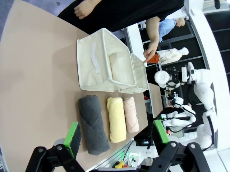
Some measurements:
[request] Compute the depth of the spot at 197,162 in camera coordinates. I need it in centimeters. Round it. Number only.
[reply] 7
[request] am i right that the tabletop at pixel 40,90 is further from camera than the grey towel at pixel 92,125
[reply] No.
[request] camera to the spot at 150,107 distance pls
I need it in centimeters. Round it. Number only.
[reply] 228
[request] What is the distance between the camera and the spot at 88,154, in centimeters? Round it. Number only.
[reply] 44
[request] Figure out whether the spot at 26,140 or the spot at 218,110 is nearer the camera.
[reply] spot at 26,140
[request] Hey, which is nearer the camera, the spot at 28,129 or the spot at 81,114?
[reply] spot at 28,129
